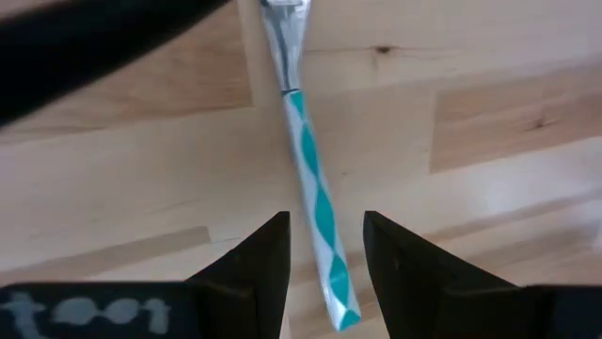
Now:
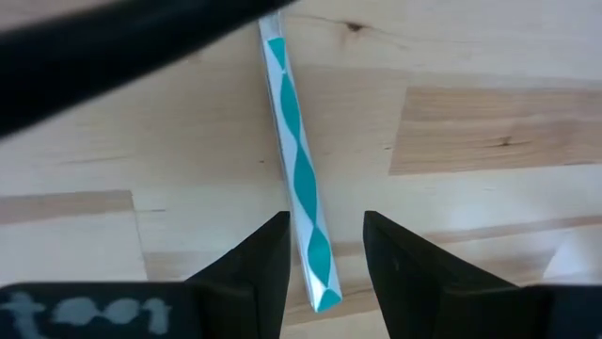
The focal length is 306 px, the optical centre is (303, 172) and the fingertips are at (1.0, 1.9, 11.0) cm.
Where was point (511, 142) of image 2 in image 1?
[544, 123]
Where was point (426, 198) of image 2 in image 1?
[465, 188]
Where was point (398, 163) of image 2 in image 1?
[436, 162]
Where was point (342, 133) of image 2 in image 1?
[382, 145]
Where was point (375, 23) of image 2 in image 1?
[400, 43]
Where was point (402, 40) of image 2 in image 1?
[429, 52]
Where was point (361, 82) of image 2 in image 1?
[395, 97]
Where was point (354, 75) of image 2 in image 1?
[387, 92]
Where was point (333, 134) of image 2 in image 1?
[373, 147]
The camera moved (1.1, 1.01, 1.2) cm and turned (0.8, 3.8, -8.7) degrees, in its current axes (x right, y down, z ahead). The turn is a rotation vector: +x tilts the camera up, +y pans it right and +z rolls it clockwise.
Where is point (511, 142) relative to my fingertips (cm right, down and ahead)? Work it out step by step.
In image 1: (544, 123)
Lens distortion: small
Without the rotation = (544, 123) rotated by (-0.8, -3.8, 8.7) degrees = (516, 163)
Shift in y = 163 - 142 = 21 px
Pixels from centre = 163 - 172 = -9 px
Depth = (focal length · move down - pixels from centre · move ahead) / shift = (306 · 1.01 - (-9) · 1.2) / 21 = (309.06 - (-10.8)) / 21 = 319.86 / 21 = 15.2 cm
Right of the camera ≈ 10.5 cm
Down from the camera ≈ -1.5 cm
From the fingertips = (right, down, depth) - fingertips = (10.5, -1.5, 15.2) - (1.0, 1.9, 11.0) = (9.5, -3.4, 4.2) cm
Would closing now pinch that exact spot? no
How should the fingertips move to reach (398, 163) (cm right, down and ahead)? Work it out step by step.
In image 1: (436, 162)
Lens distortion: small
Without the rotation = (436, 162) rotated by (-0.8, -3.8, 8.7) degrees = (412, 185)
Shift in y = 185 - 163 = 22 px
Pixels from centre = 185 - 172 = 13 px
Depth = (focal length · move down - pixels from centre · move ahead) / shift = (306 · 1.01 - 13 · 1.2) / 22 = (309.06 - 15.6) / 22 = 293.46 / 22 = 13.3 cm
Right of the camera = (x - centre x) · depth / focal length = (398 - 303) · 13.3 / 306 = 4.1 cm
Down from the camera = (y - centre y) · depth / focal length = (163 - 172) · 13.3 / 306 = -0.4 cm
From the fingertips = (right, down, depth) - fingertips = (4.1, -0.4, 13.3) - (1.0, 1.9, 11.0) = (3.1, -2.3, 2.3) cm
Would closing now pinch that exact spot? no
